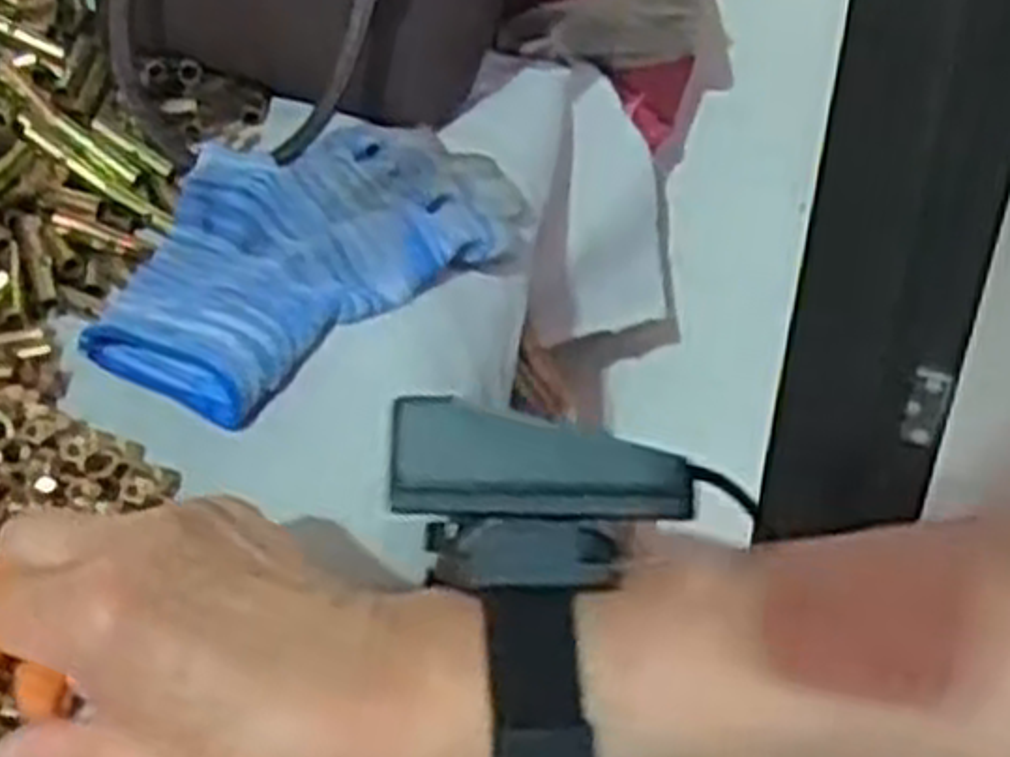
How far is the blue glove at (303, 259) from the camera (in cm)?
55.7
